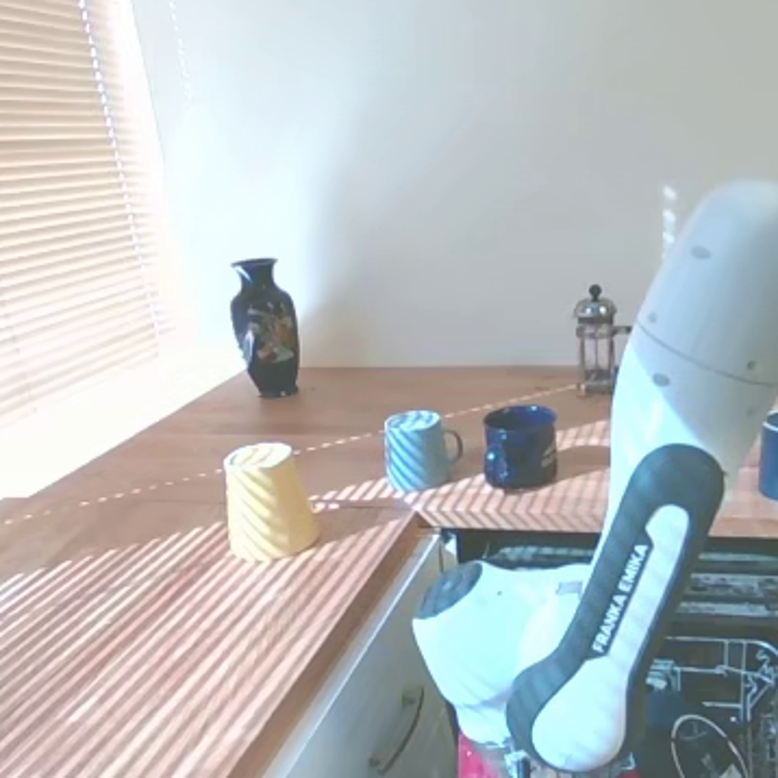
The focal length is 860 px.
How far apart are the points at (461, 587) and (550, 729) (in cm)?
13.9
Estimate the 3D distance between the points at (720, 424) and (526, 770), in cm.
34.0
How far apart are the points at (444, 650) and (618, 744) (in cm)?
15.8
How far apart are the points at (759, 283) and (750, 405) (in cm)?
8.1
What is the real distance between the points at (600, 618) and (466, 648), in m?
0.15
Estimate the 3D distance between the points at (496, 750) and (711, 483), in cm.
30.8
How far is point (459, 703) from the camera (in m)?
0.70
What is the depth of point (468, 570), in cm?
69.5
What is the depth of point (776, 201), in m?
0.51
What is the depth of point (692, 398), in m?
0.55
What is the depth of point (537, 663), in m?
0.60
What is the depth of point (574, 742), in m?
0.59
